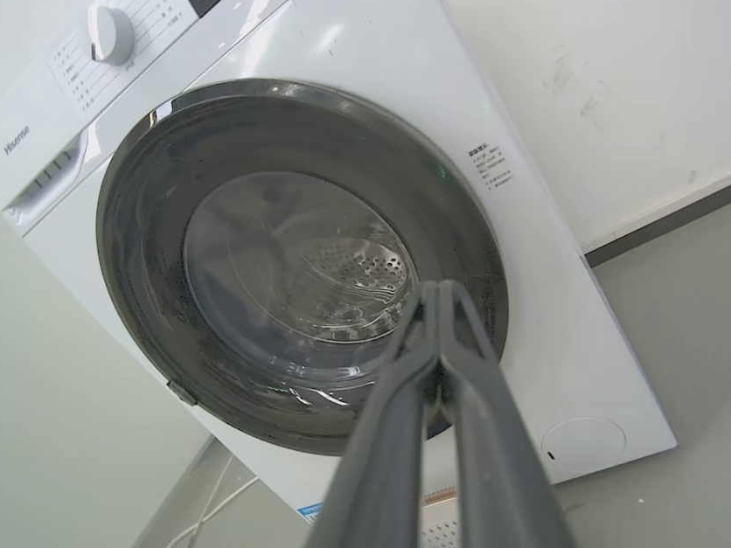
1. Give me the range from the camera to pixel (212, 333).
62.3 cm
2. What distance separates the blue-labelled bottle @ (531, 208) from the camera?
Not in this picture
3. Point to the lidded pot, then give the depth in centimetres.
Can't see any lidded pot
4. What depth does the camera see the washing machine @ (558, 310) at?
47.4 cm
